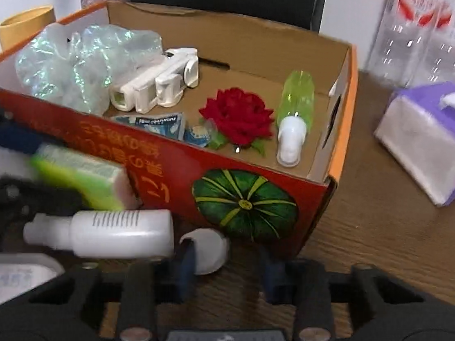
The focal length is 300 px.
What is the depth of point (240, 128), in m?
0.229
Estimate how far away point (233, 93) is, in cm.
24.7
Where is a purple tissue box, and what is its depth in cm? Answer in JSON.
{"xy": [442, 141], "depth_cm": 19.7}
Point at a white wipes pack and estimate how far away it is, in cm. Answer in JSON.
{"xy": [1, 280], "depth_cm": 10.9}
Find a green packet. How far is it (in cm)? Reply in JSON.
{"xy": [83, 173], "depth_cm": 15.6}
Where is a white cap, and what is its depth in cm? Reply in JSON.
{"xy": [210, 249], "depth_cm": 16.6}
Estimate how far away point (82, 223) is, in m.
0.157
